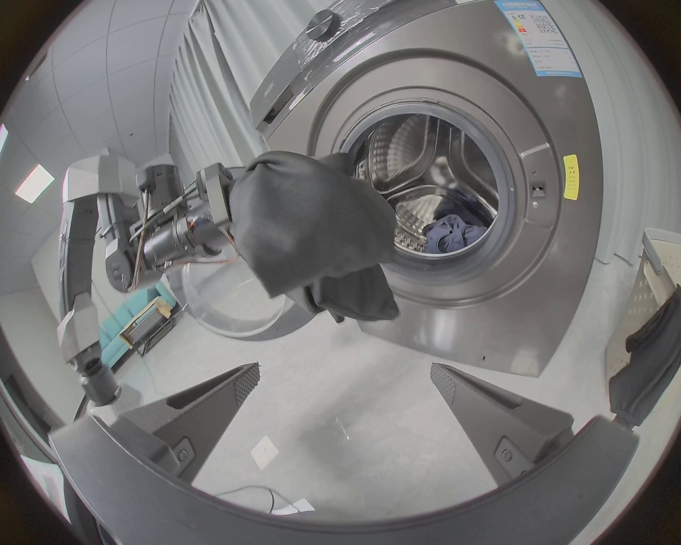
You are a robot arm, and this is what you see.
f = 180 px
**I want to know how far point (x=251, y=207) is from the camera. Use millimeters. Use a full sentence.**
The depth of point (x=251, y=207) is 111 millimeters.

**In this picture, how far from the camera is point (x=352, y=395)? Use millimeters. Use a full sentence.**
Point (x=352, y=395) sits 504 millimeters from the camera.

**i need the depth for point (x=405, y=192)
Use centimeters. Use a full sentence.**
Point (x=405, y=192) is at a depth of 56.6 centimeters.

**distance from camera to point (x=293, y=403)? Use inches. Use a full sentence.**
Along the camera's viewing axis, point (x=293, y=403) is 21.5 inches out.

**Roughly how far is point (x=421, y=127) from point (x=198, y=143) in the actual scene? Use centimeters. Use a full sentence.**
The vector from point (x=421, y=127) to point (x=198, y=143) has a length of 213.5 centimeters.

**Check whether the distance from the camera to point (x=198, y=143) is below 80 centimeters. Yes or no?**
no

